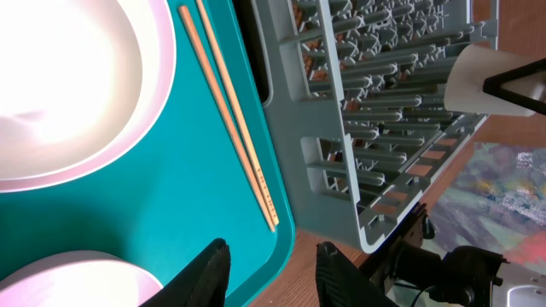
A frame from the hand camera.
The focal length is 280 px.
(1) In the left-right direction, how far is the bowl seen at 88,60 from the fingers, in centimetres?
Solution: 12.4 cm to the left.
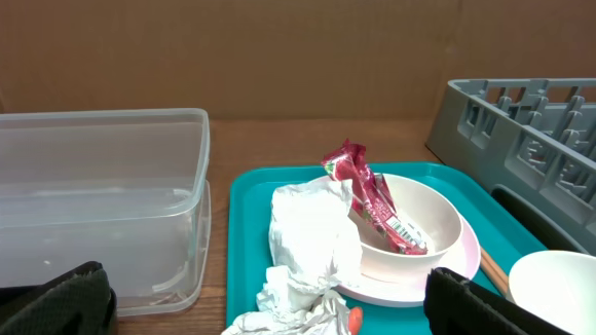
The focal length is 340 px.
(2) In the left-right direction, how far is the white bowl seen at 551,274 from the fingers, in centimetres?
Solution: 18.1 cm to the right.
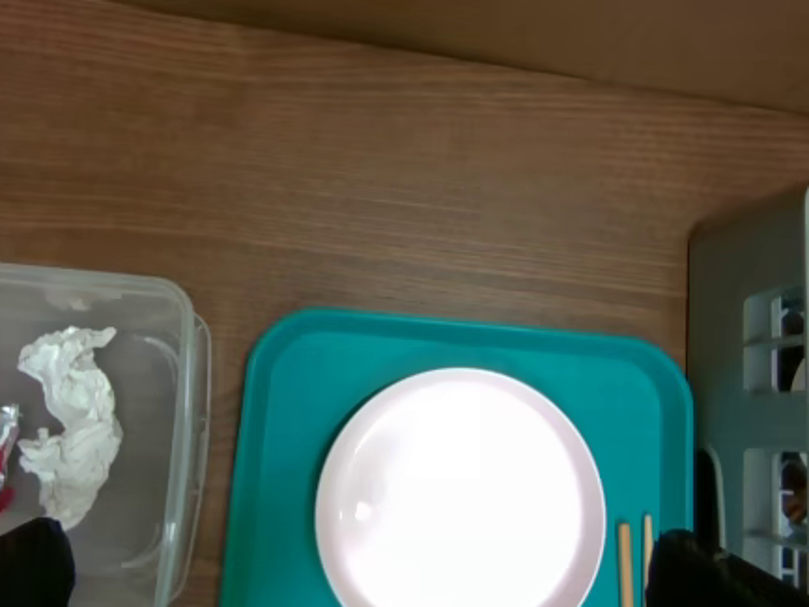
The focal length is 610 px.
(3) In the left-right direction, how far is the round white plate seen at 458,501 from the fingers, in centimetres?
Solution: 6.4 cm to the right.
